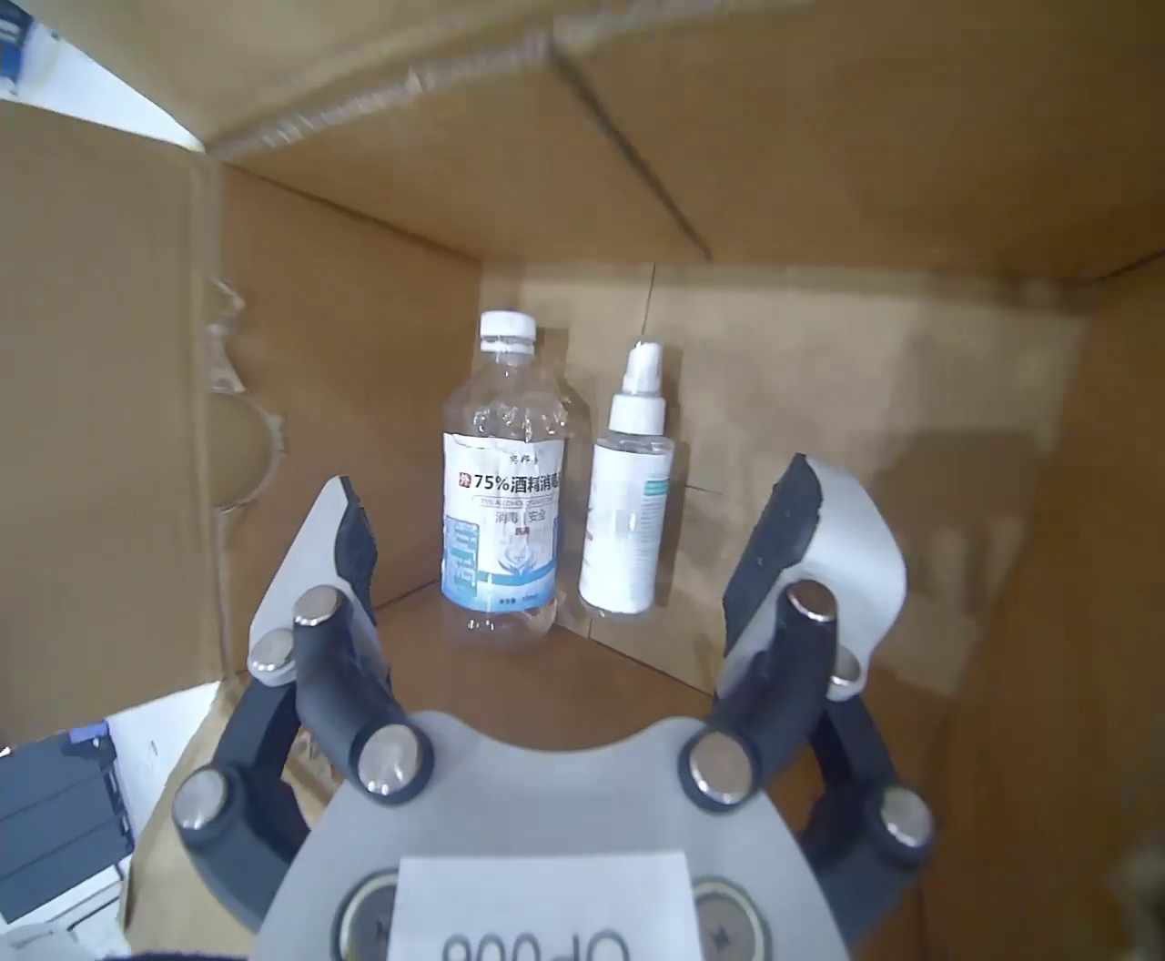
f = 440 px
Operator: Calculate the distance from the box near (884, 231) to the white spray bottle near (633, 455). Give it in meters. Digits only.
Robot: 0.13
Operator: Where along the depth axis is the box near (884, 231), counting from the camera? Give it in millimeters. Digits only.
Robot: 133
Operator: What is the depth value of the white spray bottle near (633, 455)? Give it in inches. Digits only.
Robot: 8
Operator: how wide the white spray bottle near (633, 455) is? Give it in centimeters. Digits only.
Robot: 4
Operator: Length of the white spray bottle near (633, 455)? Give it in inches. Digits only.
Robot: 5
